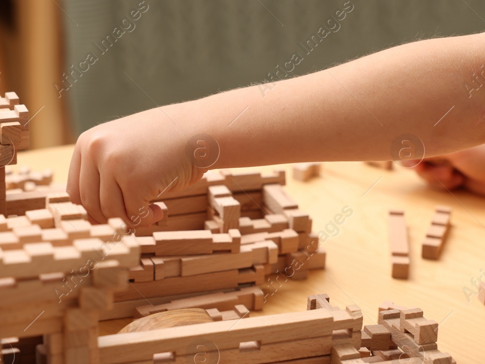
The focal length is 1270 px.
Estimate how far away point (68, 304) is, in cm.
69.9
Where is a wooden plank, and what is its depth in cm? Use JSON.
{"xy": [217, 361], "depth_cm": 76.8}
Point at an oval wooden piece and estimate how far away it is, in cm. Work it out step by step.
Pixel: (168, 320)
Edges: (117, 332), (207, 314)
Span in the image = √((207 - 117)² + (332 - 314)²) = 92 px
True span ≈ 6.0 cm
Distance from the camera = focal length · true span / span in the image = 1270 · 6.0 / 92 = 82.8 cm
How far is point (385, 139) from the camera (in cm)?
83.7
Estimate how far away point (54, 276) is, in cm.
69.0
